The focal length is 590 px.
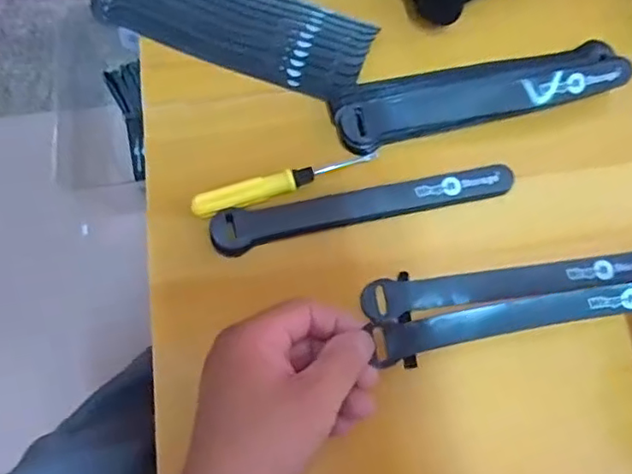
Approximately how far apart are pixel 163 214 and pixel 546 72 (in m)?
0.277

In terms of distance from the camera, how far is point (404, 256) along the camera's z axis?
0.429 metres

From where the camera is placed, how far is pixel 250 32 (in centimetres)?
43.1

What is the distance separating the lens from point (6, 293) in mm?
1148

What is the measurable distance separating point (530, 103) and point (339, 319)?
0.651 feet

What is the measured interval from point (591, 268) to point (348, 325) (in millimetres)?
168

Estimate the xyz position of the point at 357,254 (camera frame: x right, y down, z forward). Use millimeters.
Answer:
(31, 13, 433)

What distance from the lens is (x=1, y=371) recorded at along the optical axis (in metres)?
1.115

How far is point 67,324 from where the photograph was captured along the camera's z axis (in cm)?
120.3

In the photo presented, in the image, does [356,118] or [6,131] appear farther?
[6,131]

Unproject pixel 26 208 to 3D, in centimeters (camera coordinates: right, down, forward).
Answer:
(-54.4, -5.3, 117.1)

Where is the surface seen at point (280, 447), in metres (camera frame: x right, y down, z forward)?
(-0.016, 0.096, 0.272)

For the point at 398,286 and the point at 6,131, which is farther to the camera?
the point at 6,131

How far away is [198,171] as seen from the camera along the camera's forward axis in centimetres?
42.0

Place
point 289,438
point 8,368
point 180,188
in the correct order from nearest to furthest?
1. point 289,438
2. point 180,188
3. point 8,368

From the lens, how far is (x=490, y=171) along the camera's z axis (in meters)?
0.394

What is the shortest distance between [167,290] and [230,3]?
21.0cm

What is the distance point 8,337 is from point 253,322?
3.240ft

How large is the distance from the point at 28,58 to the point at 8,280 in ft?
1.333

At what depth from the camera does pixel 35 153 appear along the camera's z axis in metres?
1.174

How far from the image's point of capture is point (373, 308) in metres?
0.375

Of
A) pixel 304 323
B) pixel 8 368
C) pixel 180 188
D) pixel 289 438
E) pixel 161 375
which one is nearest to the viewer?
pixel 289 438

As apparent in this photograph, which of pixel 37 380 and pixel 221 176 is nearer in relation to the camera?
pixel 221 176
